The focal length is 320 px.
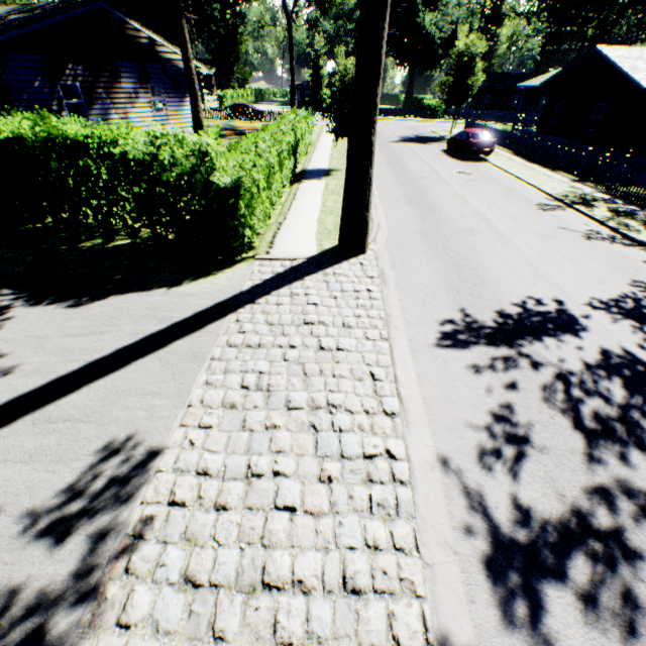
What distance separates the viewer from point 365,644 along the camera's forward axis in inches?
111

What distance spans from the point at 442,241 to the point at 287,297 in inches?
235

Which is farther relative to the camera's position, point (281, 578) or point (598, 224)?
point (598, 224)

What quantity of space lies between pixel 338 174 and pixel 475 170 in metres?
9.24

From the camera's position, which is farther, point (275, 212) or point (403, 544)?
point (275, 212)

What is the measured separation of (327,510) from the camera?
369cm

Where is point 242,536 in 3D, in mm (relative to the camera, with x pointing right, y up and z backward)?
(-859, -2286, -3459)

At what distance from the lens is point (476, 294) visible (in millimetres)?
7816

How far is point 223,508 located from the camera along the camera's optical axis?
3.69 m

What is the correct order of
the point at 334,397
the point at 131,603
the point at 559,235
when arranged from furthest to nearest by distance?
the point at 559,235
the point at 334,397
the point at 131,603

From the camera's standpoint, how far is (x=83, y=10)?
14.8 metres

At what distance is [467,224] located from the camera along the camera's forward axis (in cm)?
1188

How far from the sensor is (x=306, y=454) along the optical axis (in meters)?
4.21

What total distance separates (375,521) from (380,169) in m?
19.5

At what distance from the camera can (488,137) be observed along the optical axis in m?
22.5

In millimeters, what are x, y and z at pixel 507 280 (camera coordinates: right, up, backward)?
(4830, 1125, -8469)

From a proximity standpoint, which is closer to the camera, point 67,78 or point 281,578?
point 281,578

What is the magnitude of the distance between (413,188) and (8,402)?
53.5ft

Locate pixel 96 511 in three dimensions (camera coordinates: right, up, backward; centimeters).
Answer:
(-256, -213, -365)

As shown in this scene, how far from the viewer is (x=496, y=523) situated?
3686 mm

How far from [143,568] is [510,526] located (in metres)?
3.94

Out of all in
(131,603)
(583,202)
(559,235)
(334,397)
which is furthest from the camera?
(583,202)

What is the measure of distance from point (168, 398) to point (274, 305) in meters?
2.91
